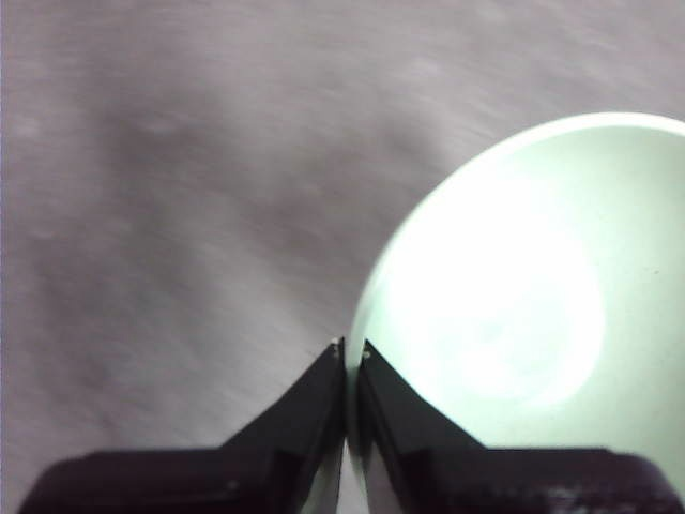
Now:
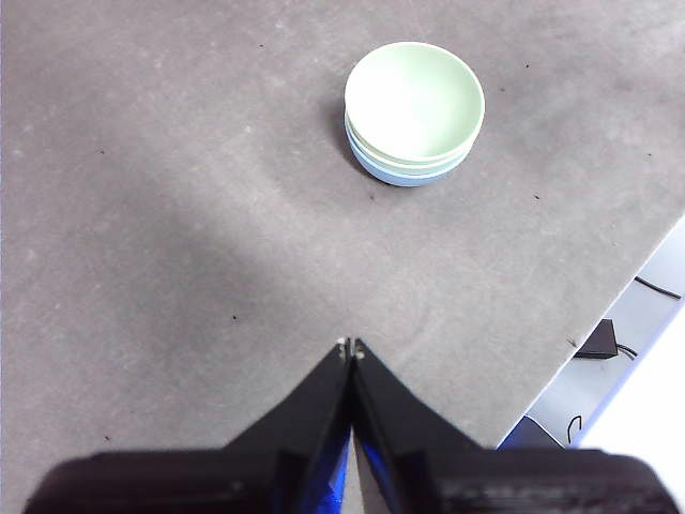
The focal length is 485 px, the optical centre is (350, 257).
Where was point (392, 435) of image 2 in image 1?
on the gripper
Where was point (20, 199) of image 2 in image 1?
[32, 23]
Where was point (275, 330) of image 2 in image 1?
hidden
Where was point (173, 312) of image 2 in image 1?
[224, 313]
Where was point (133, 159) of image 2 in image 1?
[235, 32]
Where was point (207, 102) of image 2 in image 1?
out of view
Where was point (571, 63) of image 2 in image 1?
out of view
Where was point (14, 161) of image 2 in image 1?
out of view
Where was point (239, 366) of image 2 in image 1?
hidden
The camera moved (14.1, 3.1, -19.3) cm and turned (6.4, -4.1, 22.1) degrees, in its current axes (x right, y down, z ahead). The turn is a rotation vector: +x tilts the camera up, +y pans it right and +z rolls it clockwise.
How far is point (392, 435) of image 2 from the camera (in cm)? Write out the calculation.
In image 1: it moves with the camera, so can't triangulate
Depth ≈ 8.3 cm
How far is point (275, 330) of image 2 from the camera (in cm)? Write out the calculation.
In image 1: hidden, so can't triangulate
Depth ≈ 46.8 cm
